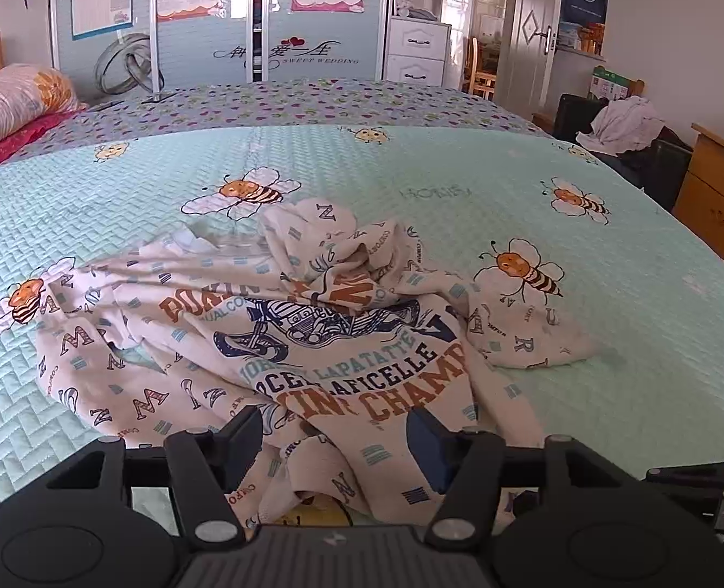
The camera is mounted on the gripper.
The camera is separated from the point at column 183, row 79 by 2035 mm.
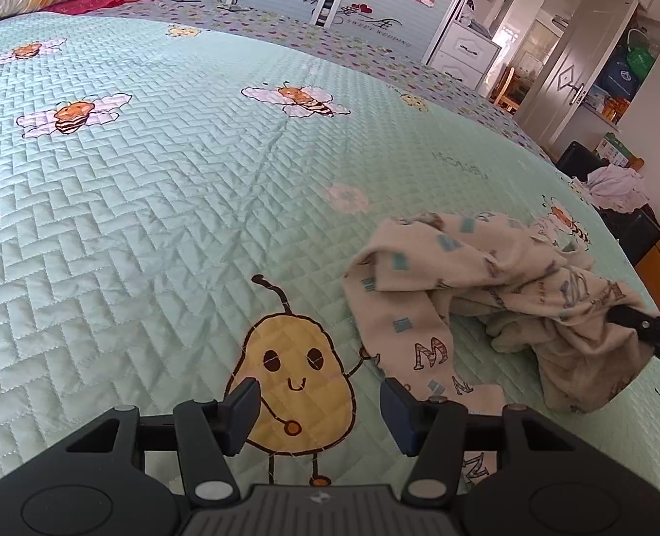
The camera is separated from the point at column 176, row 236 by 242 mm.
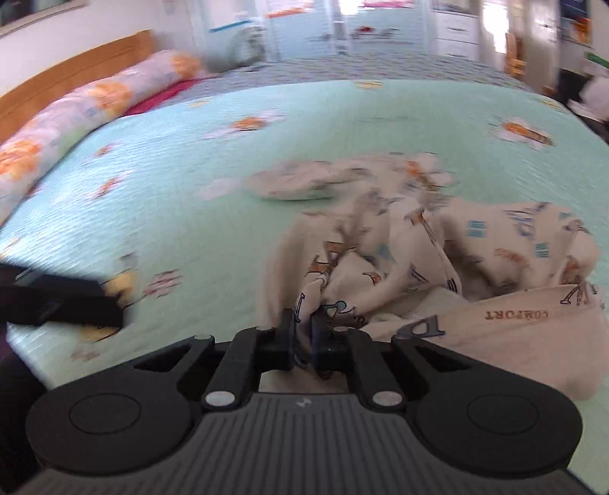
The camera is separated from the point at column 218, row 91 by 1008 mm.
